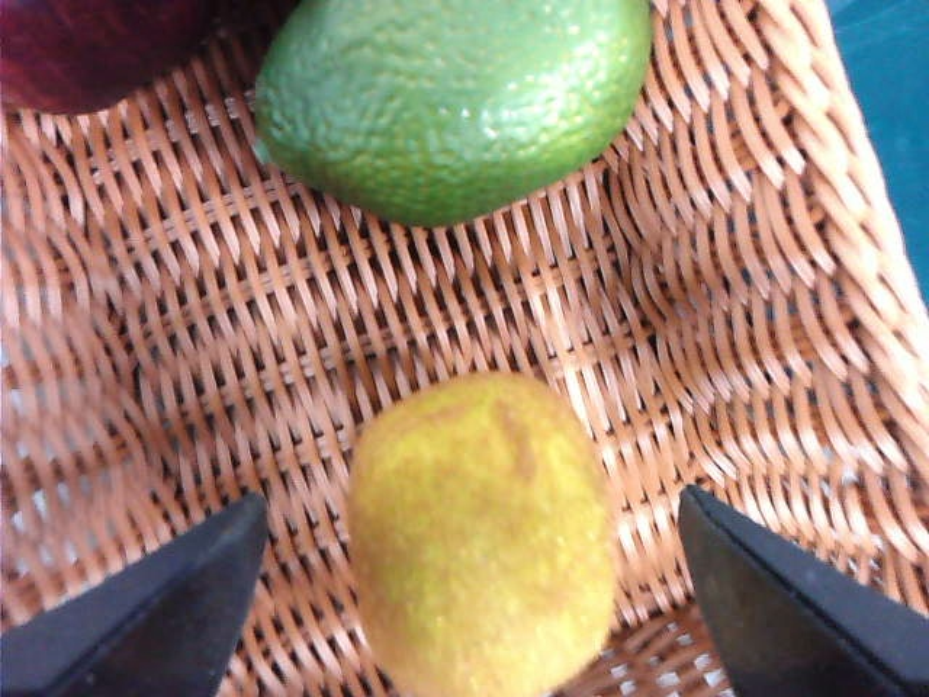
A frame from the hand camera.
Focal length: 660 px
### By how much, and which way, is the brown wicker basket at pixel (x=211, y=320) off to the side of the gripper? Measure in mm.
left 69 mm

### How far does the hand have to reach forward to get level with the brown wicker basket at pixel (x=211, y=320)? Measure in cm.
roughly 5.6 cm

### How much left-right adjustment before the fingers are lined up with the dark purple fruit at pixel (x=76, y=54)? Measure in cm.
left 7.9 cm

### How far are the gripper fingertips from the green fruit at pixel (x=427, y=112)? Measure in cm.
roughly 7.4 cm

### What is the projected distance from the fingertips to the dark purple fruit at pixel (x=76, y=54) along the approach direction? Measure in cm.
roughly 3.6 cm

